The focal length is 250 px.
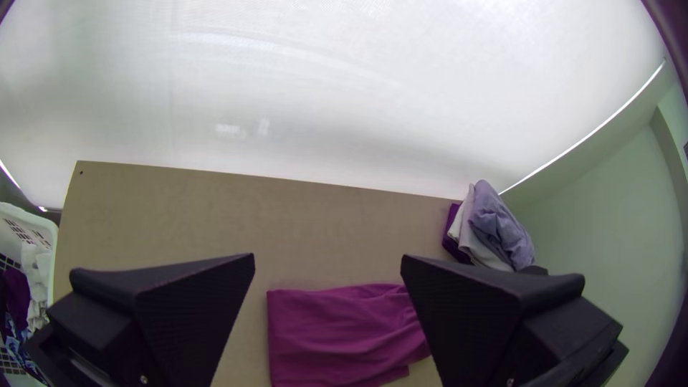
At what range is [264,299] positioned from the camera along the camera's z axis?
36.5 centimetres

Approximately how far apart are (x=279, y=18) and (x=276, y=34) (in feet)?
0.081

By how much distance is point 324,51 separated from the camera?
0.302 m

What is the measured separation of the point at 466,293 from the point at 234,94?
0.386 meters

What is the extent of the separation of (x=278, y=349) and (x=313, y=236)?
0.211m

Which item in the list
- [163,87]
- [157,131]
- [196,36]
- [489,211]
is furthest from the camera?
[489,211]

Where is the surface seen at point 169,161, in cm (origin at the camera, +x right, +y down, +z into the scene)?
(-32.5, -7.6, 43.3)

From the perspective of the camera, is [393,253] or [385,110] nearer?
[385,110]

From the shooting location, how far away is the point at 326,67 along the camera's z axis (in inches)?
12.98

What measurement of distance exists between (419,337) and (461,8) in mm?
566

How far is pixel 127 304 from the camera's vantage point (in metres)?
0.037

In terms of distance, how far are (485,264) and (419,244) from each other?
0.204 metres

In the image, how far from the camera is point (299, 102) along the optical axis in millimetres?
385

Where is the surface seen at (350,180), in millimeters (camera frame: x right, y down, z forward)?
(58, -43, 608)

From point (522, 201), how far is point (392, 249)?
1096 millimetres

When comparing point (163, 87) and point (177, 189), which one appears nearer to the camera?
point (163, 87)

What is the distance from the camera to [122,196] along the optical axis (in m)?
0.319

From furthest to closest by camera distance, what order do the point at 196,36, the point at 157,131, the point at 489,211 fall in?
the point at 489,211
the point at 157,131
the point at 196,36

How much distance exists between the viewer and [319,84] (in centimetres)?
35.8

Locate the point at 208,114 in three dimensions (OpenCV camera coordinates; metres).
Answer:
(-0.199, -0.141, 0.365)

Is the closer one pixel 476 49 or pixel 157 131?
pixel 476 49

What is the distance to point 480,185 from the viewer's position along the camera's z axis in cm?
56.4

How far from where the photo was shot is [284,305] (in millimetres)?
349
